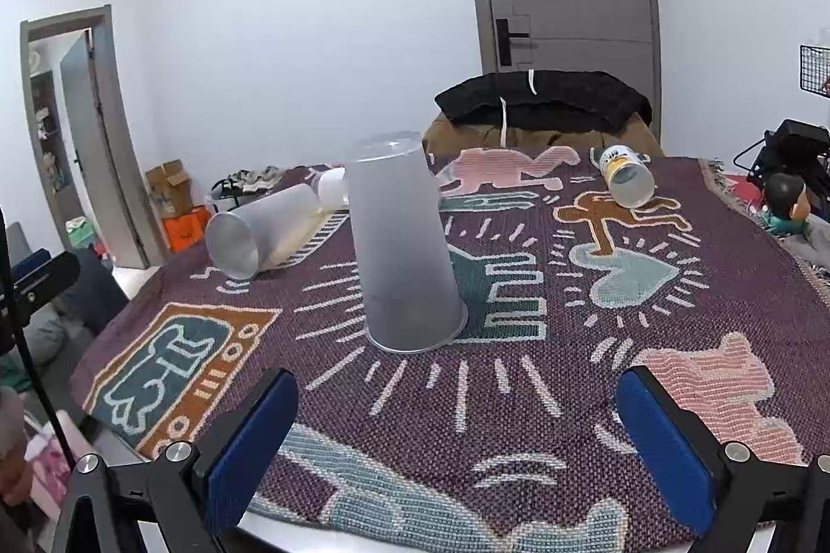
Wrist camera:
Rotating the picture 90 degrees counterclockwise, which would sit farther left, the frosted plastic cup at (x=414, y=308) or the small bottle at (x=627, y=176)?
the small bottle
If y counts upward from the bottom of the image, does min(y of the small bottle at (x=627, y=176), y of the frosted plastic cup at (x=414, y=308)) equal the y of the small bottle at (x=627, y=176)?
no
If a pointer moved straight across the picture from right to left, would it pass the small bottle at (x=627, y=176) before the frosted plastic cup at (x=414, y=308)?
yes
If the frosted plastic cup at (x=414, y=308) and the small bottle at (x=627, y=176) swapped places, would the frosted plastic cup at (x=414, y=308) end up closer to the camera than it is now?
no
